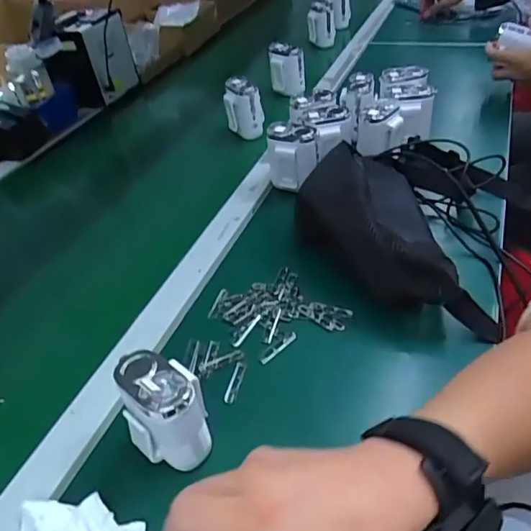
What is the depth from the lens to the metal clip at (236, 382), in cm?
43.3
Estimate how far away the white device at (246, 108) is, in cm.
78.4
